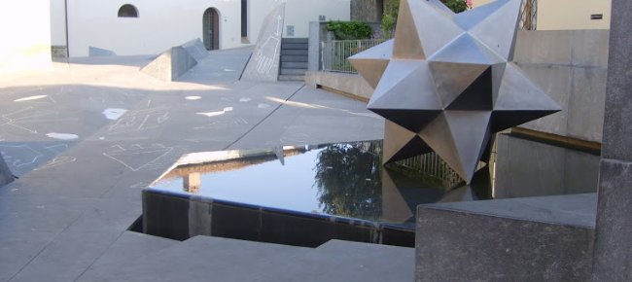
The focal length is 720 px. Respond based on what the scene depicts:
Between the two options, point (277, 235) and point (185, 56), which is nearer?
point (277, 235)

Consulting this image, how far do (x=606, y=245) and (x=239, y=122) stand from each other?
419 inches

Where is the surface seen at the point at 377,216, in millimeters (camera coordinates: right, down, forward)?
(480, 586, 5566)

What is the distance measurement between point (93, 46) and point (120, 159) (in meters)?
21.8

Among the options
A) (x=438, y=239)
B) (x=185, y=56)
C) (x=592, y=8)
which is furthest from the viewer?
(x=185, y=56)

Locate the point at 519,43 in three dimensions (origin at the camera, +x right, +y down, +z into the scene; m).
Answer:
(2.68, -1.29, 9.41)

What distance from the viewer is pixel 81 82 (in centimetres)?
1725

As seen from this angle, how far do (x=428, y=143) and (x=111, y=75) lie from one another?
1417cm

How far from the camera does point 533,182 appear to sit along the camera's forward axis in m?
6.62

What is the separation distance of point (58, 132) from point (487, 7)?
26.4 ft

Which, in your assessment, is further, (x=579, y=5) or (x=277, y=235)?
(x=579, y=5)

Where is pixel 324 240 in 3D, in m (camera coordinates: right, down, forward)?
(0.06, 0.78, 5.59)

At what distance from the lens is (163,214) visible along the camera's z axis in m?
6.45

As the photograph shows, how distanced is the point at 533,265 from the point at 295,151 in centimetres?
533

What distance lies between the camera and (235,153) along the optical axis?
825 centimetres

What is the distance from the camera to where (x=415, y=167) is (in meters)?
7.34

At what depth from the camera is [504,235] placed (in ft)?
10.5

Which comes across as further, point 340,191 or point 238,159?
point 238,159

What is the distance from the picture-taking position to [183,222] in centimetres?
632

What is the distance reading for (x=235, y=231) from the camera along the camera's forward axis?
5.99m

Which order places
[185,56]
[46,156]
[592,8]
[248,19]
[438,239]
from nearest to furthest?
[438,239], [46,156], [592,8], [185,56], [248,19]

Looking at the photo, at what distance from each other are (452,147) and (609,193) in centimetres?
328

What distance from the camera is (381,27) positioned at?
23.7 m
